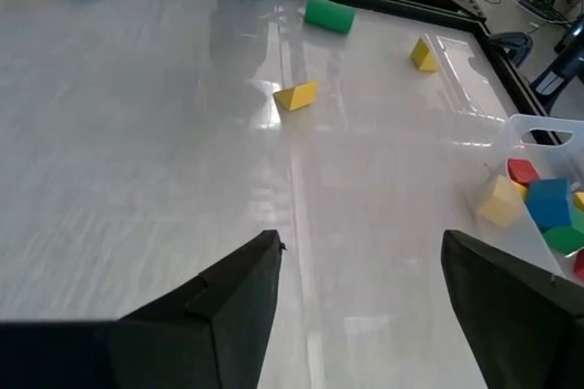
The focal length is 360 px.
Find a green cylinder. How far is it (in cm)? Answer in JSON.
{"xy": [331, 16], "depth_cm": 44.8}
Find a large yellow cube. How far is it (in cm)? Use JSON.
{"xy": [499, 207], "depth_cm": 31.7}
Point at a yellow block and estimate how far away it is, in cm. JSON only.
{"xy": [295, 96], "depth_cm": 34.9}
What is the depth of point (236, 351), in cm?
7.0
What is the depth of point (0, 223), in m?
0.228
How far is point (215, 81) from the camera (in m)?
0.358
